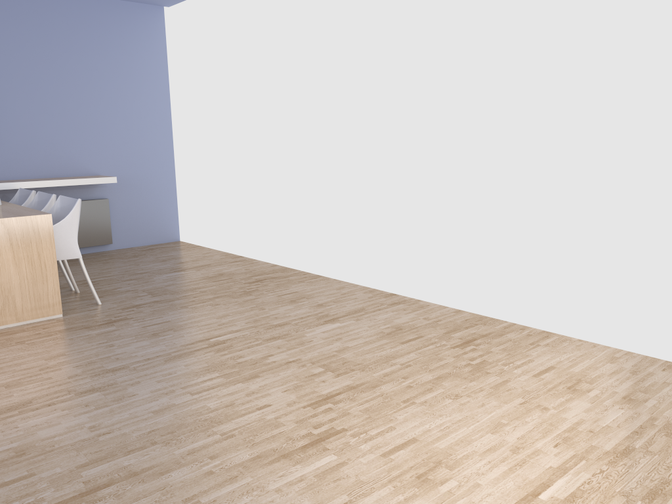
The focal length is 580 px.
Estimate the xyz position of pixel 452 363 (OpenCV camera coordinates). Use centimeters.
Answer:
(61, 59, 306)

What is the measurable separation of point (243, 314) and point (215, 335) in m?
0.43

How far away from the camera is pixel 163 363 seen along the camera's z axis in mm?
3148

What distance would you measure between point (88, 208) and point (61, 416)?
4.15 meters

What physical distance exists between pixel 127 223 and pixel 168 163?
0.85 meters

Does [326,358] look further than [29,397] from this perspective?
Yes

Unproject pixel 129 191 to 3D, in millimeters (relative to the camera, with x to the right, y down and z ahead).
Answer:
(-2344, -682, 6611)

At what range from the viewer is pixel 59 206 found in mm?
4480

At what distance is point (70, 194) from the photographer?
6.19 m

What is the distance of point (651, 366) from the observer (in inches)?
117

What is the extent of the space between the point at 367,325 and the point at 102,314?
1.87 m

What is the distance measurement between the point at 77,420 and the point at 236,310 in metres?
1.69

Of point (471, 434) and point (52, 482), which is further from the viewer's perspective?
point (471, 434)

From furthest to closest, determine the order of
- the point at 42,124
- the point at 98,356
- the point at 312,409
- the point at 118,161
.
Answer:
the point at 118,161 → the point at 42,124 → the point at 98,356 → the point at 312,409

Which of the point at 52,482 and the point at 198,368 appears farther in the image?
the point at 198,368

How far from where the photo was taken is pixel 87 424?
8.10ft

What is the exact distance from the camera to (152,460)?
2.18 meters

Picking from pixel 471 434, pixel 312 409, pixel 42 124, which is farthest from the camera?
pixel 42 124

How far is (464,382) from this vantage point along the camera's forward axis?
9.28 feet

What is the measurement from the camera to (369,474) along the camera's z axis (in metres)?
2.07

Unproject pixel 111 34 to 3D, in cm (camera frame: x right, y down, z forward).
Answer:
(-242, -234, 626)

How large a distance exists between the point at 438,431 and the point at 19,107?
5.37 metres

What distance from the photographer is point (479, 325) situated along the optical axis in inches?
145
